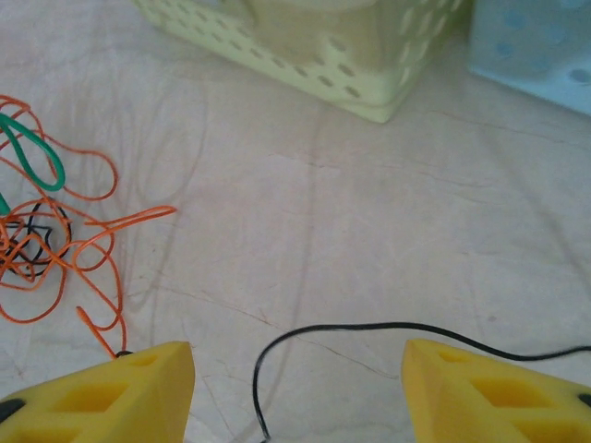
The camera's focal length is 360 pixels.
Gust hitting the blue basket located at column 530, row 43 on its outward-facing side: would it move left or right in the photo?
Left.
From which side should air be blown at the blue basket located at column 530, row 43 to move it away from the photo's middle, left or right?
Left.
